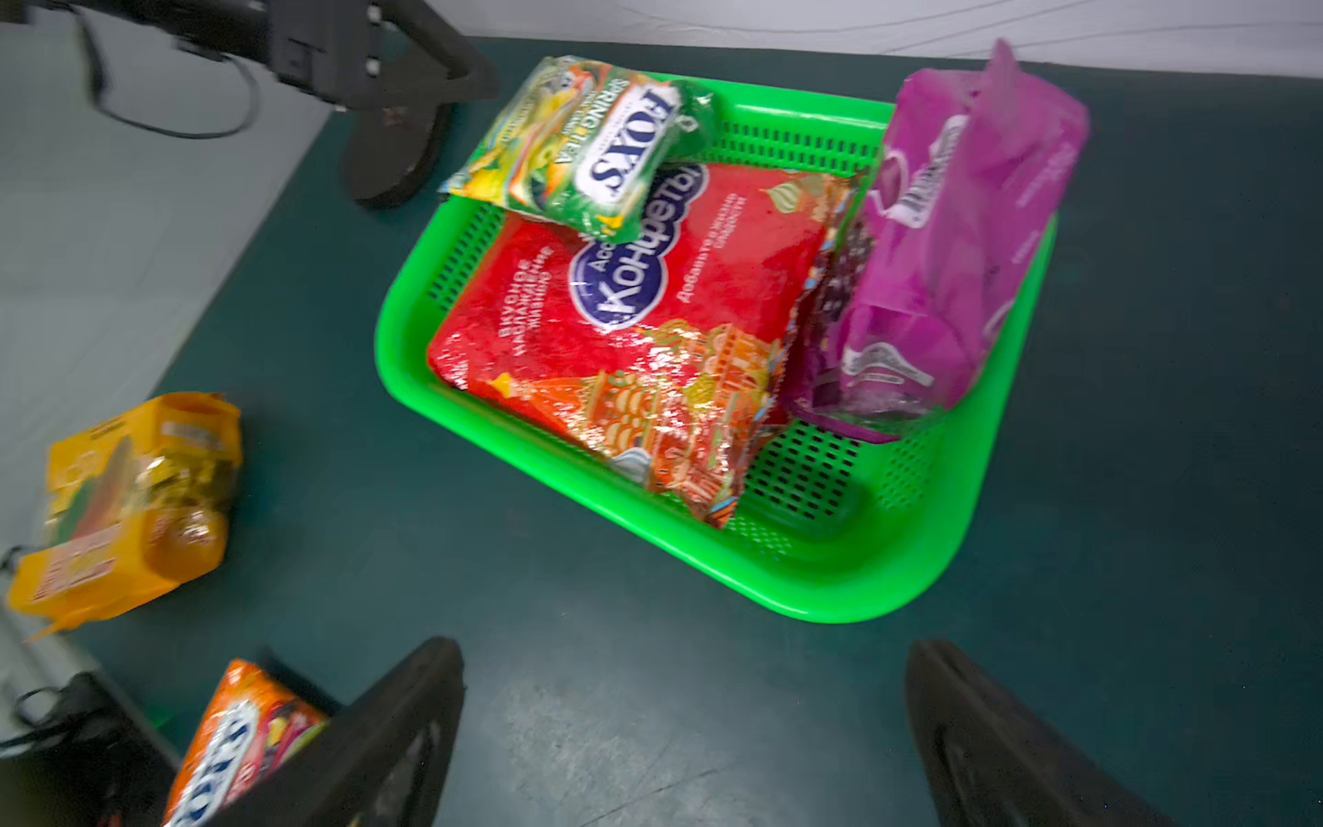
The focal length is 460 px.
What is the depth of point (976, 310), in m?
0.186
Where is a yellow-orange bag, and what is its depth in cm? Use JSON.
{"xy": [140, 477], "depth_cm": 40.2}
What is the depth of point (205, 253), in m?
0.556
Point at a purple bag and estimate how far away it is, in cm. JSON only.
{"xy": [985, 133], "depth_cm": 18.0}
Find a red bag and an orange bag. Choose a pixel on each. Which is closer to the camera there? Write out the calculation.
Red bag: pixel (627, 342), depth ≈ 28.5 cm
Orange bag: pixel (259, 725), depth ≈ 33.2 cm
Comparison: 28.5 < 33.2
Closer: red bag
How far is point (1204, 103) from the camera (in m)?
0.331
